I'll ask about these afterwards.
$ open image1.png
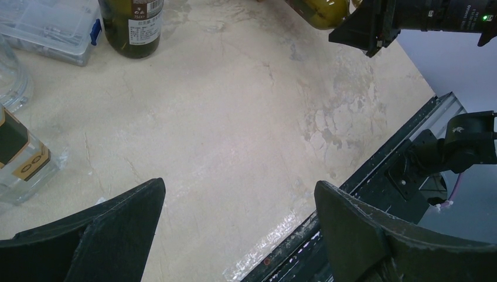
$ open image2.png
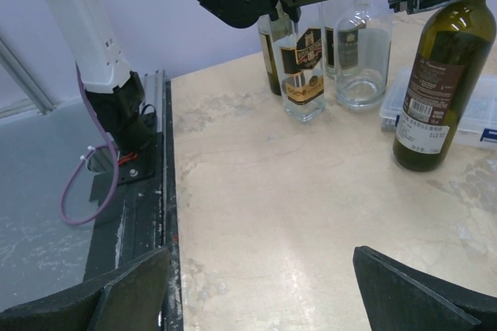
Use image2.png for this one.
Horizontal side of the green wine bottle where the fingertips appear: left
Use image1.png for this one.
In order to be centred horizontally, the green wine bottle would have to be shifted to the right.
